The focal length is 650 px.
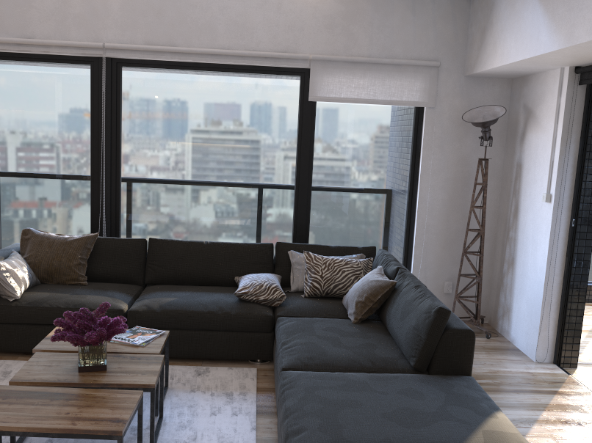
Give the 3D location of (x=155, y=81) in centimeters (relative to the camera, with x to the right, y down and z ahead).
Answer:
(-113, -113, 527)

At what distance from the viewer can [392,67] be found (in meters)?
5.27

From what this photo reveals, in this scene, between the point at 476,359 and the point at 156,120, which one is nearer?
the point at 476,359

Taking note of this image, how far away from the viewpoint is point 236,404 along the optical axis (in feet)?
11.9

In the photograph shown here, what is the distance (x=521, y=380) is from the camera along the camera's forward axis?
4258 mm

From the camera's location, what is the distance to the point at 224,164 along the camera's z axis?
212 inches

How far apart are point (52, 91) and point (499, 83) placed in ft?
11.8

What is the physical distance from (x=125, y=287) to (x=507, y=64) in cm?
309

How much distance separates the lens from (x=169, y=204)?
17.8 ft

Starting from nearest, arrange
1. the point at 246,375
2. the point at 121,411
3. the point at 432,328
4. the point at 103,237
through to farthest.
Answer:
the point at 121,411 → the point at 432,328 → the point at 246,375 → the point at 103,237

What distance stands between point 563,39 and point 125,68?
3283mm

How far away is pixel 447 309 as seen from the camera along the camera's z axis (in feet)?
10.8

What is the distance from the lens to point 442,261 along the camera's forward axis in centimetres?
552

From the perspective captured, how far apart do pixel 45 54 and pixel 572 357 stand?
4.60m

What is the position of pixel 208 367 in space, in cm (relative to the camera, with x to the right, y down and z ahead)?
(-56, 94, 416)

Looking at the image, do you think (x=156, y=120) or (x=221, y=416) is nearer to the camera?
(x=221, y=416)

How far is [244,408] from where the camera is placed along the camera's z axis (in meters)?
3.56

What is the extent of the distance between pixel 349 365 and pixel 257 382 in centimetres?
85

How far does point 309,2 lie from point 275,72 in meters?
0.60

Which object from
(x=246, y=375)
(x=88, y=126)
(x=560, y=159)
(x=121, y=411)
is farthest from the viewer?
(x=88, y=126)

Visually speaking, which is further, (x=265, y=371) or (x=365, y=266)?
(x=365, y=266)

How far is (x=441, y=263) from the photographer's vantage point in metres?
5.52

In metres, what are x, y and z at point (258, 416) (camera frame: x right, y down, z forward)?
(-0.20, 1.06, 3.49)
